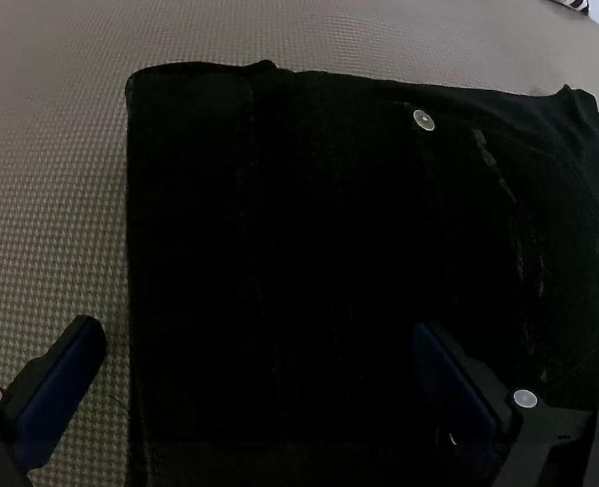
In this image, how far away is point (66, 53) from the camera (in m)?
0.155

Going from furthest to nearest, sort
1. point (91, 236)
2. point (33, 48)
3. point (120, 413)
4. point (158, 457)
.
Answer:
1. point (33, 48)
2. point (91, 236)
3. point (120, 413)
4. point (158, 457)

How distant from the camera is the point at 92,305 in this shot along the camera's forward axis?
0.380 ft

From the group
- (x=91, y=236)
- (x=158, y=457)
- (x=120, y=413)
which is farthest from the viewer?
(x=91, y=236)

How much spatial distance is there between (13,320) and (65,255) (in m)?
0.035

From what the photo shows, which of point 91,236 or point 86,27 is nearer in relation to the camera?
point 91,236

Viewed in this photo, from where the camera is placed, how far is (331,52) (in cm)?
19.2

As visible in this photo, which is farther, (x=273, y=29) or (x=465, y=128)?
(x=273, y=29)

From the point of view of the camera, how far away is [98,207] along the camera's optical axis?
13.0cm

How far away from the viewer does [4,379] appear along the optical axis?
9.5 centimetres

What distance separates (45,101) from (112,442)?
0.531 ft

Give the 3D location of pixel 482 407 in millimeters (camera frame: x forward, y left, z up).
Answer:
(75, -46, -41)

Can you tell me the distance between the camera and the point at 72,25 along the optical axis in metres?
0.163

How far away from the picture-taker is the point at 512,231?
132 mm

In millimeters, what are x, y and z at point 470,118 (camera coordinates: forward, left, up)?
(144, -78, 53)

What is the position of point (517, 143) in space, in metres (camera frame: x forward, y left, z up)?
(0.150, -0.108, 0.045)

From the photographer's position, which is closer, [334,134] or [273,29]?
[334,134]

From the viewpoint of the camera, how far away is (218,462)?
0.243 feet

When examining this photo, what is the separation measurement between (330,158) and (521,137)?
11.6 cm

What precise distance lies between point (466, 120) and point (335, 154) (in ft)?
0.243

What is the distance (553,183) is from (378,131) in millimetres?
110

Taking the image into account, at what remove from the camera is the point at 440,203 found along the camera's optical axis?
0.397 ft
